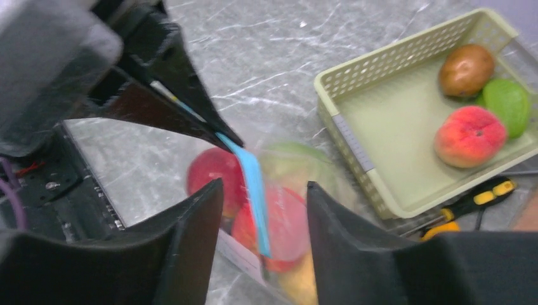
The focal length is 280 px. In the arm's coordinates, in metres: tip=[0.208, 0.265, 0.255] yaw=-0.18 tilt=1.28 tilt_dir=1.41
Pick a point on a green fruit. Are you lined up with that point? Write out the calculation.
Green fruit: at (505, 95)
Going straight down, the gripper lands at: (282, 236)
Offset right in the image ≈ 0.316 m
Offset up in the image ≈ 0.179 m
Image right, in the arm's axes = (cos(yaw), sin(yaw)) = (cos(-0.18), sin(-0.18)) = (0.984, -0.179)
Image up, in the arm's axes = (-sin(yaw), cos(yaw)) = (0.179, 0.984)
Move = offset right × image right + offset up × image up = 0.316 × (0.984, -0.179) + 0.179 × (0.179, 0.984) = (0.343, 0.120) m
New position = tip + move = (0.208, 0.265) + (0.343, 0.120) = (0.551, 0.385) m
Distance to move = √(0.343² + 0.120²) = 0.363 m
Lined up (within 0.02 m)? 0.363 ≥ 0.02, so no
